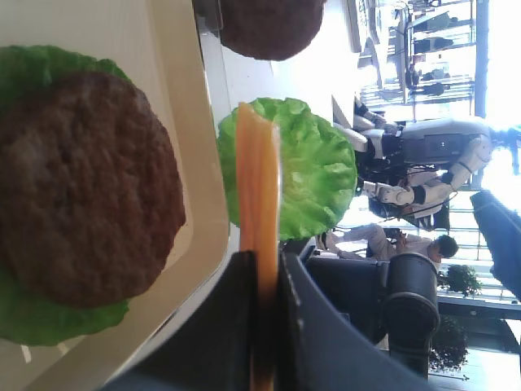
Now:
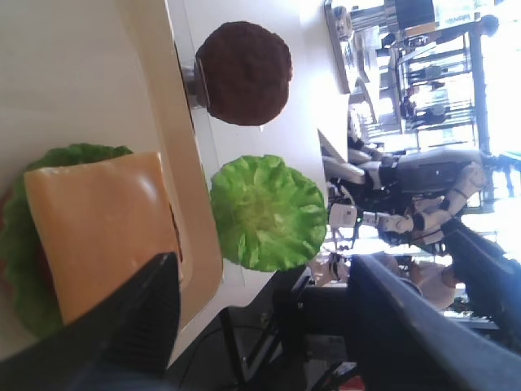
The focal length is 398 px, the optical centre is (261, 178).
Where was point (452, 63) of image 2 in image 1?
[458, 34]
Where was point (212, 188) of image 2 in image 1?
[220, 136]
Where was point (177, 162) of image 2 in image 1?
[180, 98]
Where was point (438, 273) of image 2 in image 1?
[424, 247]
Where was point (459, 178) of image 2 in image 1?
[465, 151]
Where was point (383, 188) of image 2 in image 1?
[384, 158]
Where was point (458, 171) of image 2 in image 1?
[465, 144]
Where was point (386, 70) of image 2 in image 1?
[394, 34]
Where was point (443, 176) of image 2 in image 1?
[448, 148]
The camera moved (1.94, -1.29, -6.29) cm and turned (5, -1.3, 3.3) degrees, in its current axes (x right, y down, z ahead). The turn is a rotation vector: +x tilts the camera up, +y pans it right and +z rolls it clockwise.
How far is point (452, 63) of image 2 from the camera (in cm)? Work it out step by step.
Match in image 1: (458, 34)
Lens distortion: small
Corrected for the turn = (458, 34) rotated by (-5, 1.3, -3.3) degrees = (456, 60)
Parallax in x = 456 - 452 = 4 px, too small to triangulate
Estimated depth ~ 362.1 cm
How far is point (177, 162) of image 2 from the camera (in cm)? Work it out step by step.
Match in image 1: (180, 98)
Lens distortion: small
Corrected for the turn = (180, 98) rotated by (-5, 1.3, -3.3) degrees = (187, 138)
Parallax in y = 138 - 162 = -24 px
Pixels from centre = 138 - 178 = -40 px
Depth = (focal length * move down - pixels from centre * move ahead) / parallax = (398 * (-1.29) - (-40) * (-6.29)) / (-24) = (-513.42 - 251.6) / (-24) = -765.02 / (-24) = 31.9 cm
